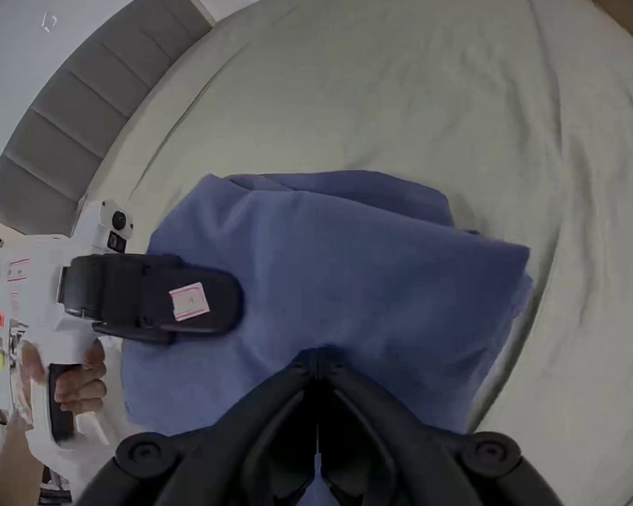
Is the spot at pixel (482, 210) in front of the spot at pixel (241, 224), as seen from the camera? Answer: yes
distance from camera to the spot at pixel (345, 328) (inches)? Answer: 4.6 inches
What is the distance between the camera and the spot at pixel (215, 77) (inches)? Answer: 13.7 inches
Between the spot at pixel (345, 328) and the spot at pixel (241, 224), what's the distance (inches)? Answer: 3.5 inches
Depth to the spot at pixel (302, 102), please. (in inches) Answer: 8.4 inches
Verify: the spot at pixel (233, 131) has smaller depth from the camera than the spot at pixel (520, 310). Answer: no
